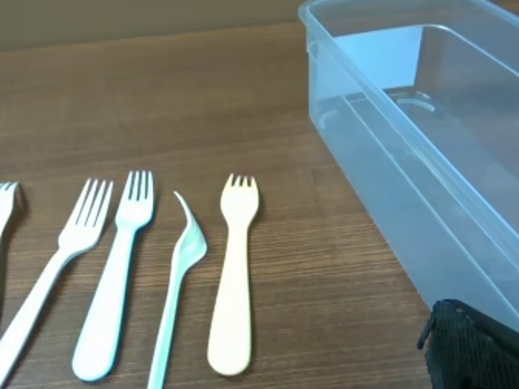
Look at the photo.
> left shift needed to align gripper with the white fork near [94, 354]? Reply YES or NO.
YES
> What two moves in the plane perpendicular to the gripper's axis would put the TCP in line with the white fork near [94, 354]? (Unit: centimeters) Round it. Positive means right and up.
[-5, -14]
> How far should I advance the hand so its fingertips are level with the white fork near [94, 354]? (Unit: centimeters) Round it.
12
